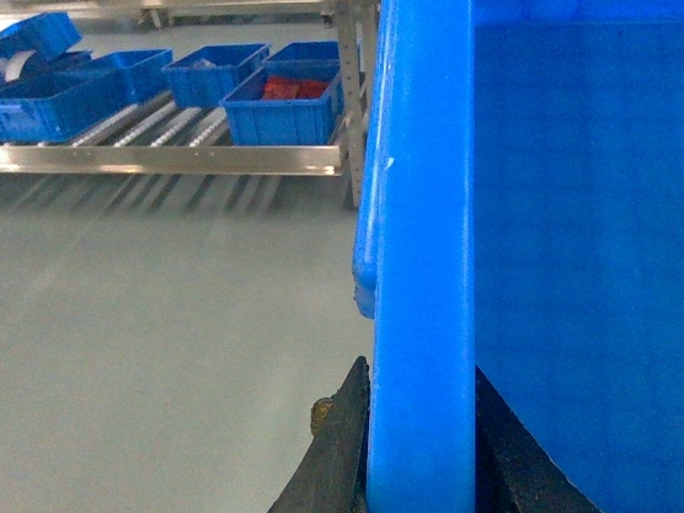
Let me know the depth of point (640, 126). ~25.0 centimetres.
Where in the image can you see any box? (597, 265)
